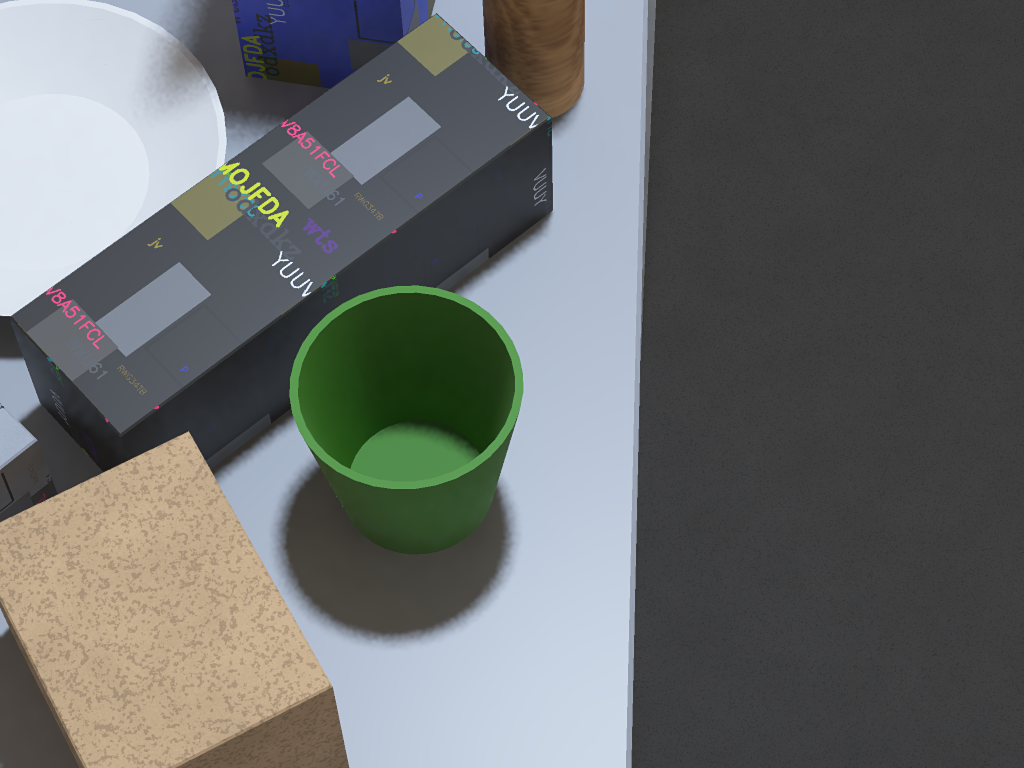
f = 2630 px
Input: Say the depth of the cup @ 409,412.
(A) 554 centimeters (B) 313 centimeters (C) 177 centimeters (D) 100 centimeters
Output: D
Input: Looking at this photo, is the point at 647,603 or the box @ 289,250 farther from where the picture was taken?
(A) the box @ 289,250 (B) the point at 647,603
Output: B
Input: what depth is the point at 402,141 at
(A) 217 centimeters (B) 100 centimeters
Output: B
Input: What's farther from the viewpoint: the point at 375,582 or the point at 695,180?
(A) the point at 375,582 (B) the point at 695,180
Output: B
Input: Checking: how far is the point at 177,517 from my camera right now?
(A) 42 centimeters (B) 20 centimeters (C) 91 centimeters (D) 196 centimeters
Output: C
Input: Tell me the distance from the viewpoint to the point at 399,516.
(A) 194 centimeters (B) 94 centimeters
Output: B
Input: What's the distance from my viewpoint to the point at 375,77?
(A) 58 centimeters (B) 33 centimeters (C) 101 centimeters (D) 176 centimeters
Output: C
Input: Q: distance between the box @ 289,250 and the cup @ 409,412?
(A) 5 centimeters (B) 3 centimeters (C) 8 centimeters
Output: C
